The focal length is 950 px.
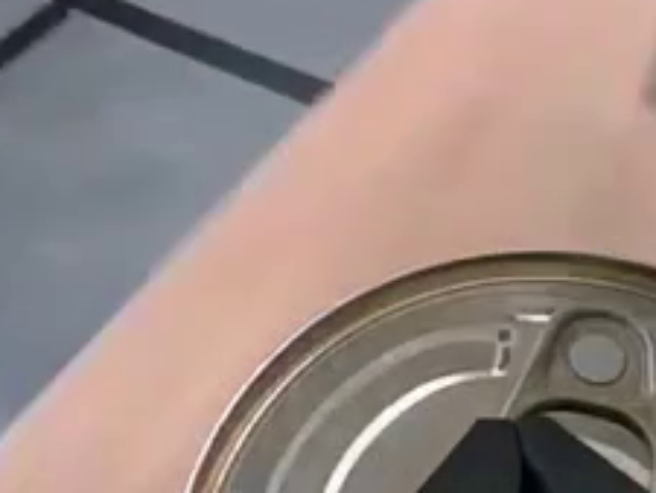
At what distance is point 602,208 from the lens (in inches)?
6.17

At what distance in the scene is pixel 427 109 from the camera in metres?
0.175

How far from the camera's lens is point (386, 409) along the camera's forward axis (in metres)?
0.119

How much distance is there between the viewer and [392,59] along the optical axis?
18.4cm

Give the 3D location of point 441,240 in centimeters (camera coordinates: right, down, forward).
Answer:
(1.9, -0.1, 15.7)

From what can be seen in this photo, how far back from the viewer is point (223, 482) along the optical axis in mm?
117

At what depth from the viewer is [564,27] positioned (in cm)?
18.5

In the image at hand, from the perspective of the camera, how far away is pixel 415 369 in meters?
0.121

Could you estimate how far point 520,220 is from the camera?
0.157 meters

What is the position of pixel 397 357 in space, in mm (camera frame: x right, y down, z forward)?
(9, 14, 122)

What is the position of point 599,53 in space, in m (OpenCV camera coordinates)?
(0.052, -0.037, 0.180)

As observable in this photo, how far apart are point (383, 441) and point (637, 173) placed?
0.242 ft

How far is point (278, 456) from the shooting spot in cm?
11.7
